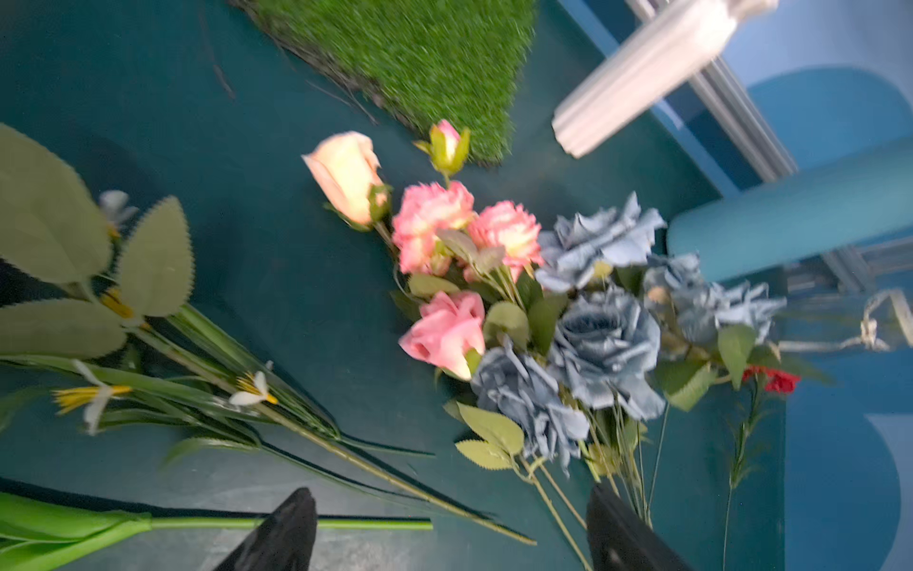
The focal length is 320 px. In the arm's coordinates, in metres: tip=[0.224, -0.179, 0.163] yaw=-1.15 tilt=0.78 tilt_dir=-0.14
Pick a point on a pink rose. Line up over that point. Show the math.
Pink rose: pixel (439, 341)
Spot straight below the gripper: (350, 419)
Offset right in the image ≈ 0.044 m
Offset up in the image ≈ 0.048 m
Image right, in the arm's axes = (cos(yaw), sin(yaw)) = (cos(-1.15), sin(-1.15)) = (0.408, -0.913)
Image up, in the arm's axes = (-sin(yaw), cos(yaw)) = (0.913, 0.408)
Move = offset right × image right + offset up × image up = 0.044 × (0.408, -0.913) + 0.048 × (0.913, 0.408) = (0.062, -0.021) m
Target = tip + move = (0.224, -0.179) + (0.062, -0.021) = (0.286, -0.200) m
Distance to move = √(0.062² + (-0.021)²) = 0.065 m
Lined up to begin with (within 0.02 m)? 0.065 ≥ 0.02, so no
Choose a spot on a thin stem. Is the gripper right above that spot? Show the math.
Thin stem: pixel (537, 484)
Spot straight below the gripper: (350, 419)
Offset right in the image ≈ 0.158 m
Offset up in the image ≈ -0.060 m
Image right, in the arm's axes = (cos(yaw), sin(yaw)) = (cos(-1.15), sin(-1.15)) = (0.408, -0.913)
Image up, in the arm's axes = (-sin(yaw), cos(yaw)) = (0.913, 0.408)
Move = offset right × image right + offset up × image up = 0.158 × (0.408, -0.913) + (-0.060) × (0.913, 0.408) = (0.010, -0.169) m
Target = tip + move = (0.224, -0.179) + (0.010, -0.169) = (0.234, -0.348) m
Distance to move = √(0.010² + (-0.169)²) = 0.169 m
Lined up (within 0.02 m)? 0.169 ≥ 0.02, so no
